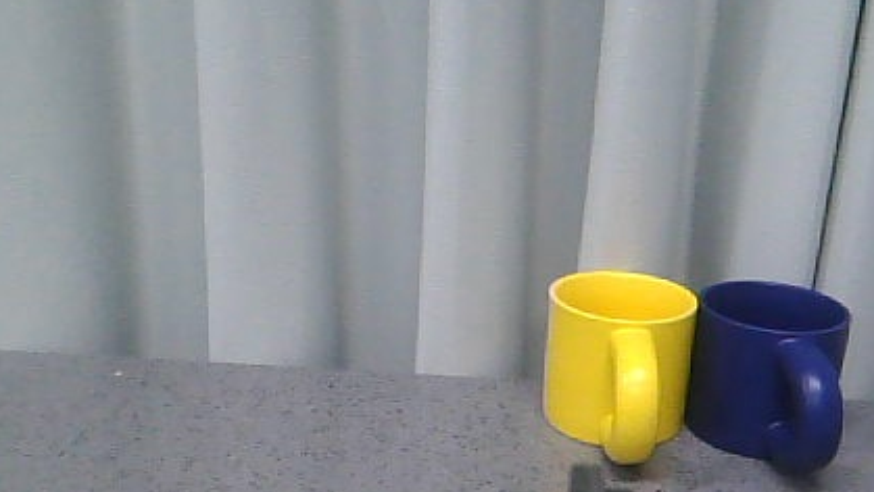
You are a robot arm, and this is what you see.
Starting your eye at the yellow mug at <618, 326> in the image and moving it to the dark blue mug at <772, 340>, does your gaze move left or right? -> right
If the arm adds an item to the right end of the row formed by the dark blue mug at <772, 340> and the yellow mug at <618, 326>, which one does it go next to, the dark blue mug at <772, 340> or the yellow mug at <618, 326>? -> the dark blue mug
